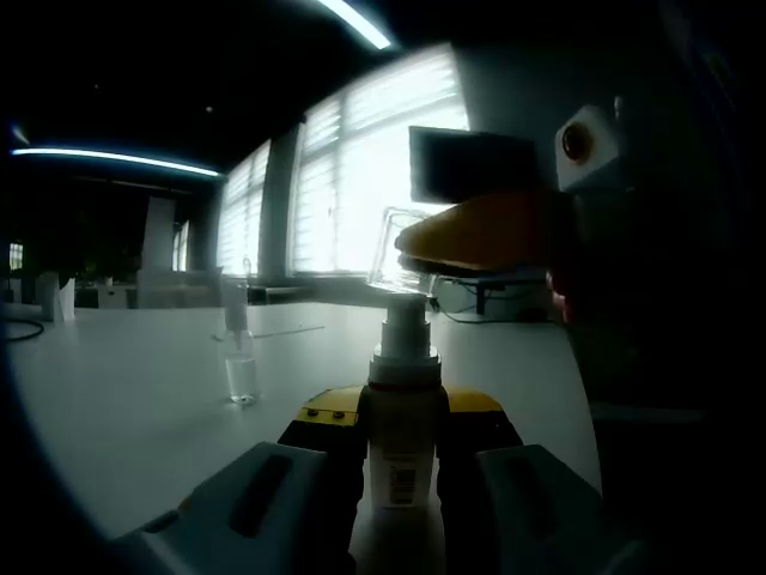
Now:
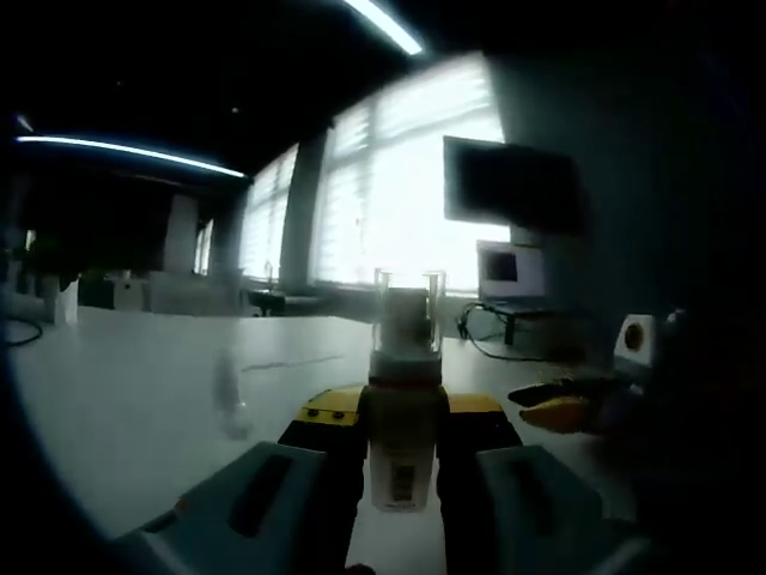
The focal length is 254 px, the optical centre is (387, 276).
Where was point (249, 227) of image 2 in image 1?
[225, 224]
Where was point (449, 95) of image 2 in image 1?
[417, 86]
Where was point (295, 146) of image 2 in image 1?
[267, 143]
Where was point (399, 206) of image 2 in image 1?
[370, 195]
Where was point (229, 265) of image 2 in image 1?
[207, 264]
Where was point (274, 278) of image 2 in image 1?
[253, 273]
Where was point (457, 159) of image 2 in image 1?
[424, 148]
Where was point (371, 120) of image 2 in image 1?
[342, 113]
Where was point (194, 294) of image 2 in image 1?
[176, 291]
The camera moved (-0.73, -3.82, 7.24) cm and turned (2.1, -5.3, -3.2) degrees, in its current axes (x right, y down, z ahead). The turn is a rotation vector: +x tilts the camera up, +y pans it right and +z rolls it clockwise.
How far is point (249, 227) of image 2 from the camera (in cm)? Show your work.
In image 1: (225, 224)
Lens distortion: too large to triangulate
Depth ≈ 346.3 cm
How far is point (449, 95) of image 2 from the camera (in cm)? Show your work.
In image 1: (417, 86)
Lens distortion: too large to triangulate
Depth ≈ 148.0 cm
